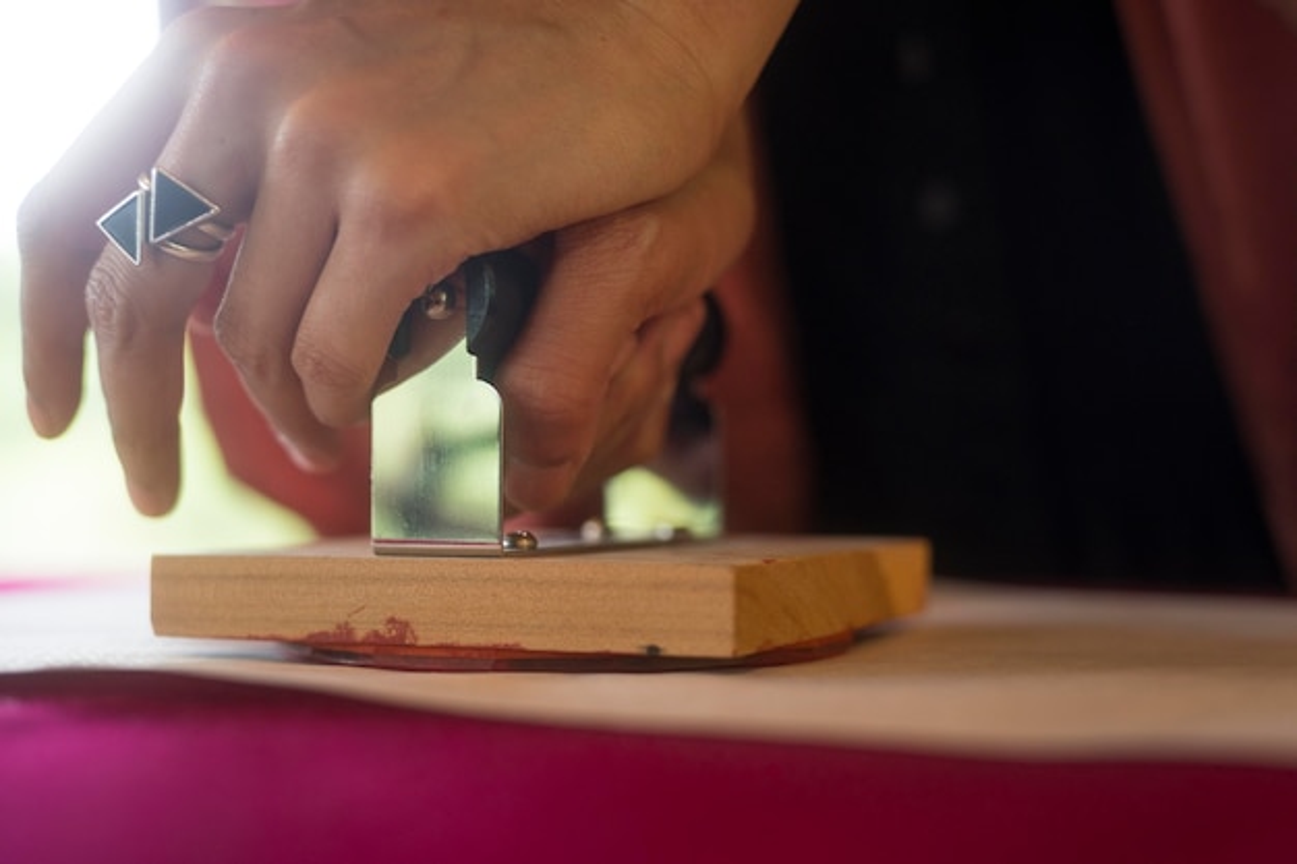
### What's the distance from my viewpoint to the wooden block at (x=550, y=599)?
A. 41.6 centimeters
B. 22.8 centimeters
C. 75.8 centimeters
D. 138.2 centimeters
A

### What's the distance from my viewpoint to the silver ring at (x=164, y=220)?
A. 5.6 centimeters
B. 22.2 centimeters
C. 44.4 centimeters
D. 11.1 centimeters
C

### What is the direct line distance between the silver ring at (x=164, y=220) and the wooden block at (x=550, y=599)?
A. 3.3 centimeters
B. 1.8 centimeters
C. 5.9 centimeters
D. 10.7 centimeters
D

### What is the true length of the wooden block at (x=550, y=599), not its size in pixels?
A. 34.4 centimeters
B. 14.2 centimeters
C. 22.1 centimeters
B

